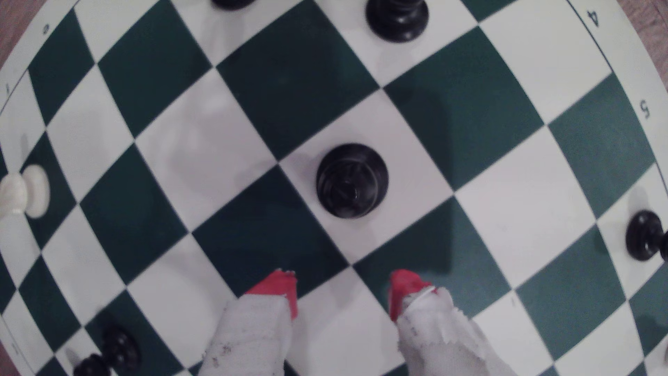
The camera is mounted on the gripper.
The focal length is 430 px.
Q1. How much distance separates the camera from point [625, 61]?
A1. around 4.5 in

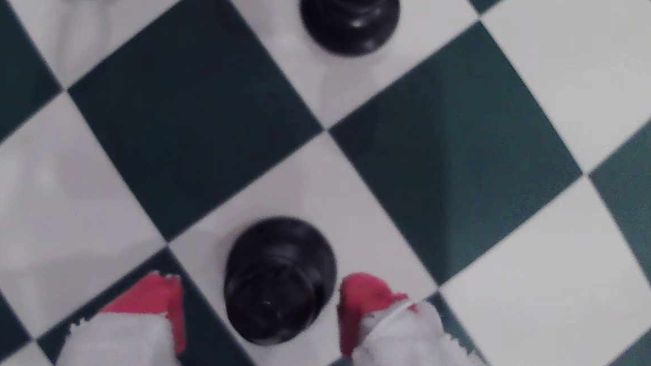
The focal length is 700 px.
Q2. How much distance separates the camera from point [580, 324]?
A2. around 5.1 in

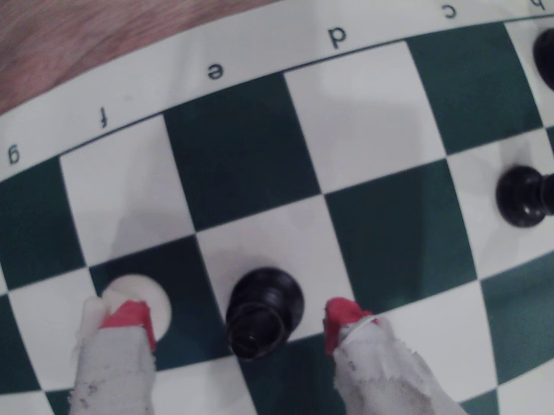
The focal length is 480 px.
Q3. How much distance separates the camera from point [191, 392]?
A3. around 5.2 in

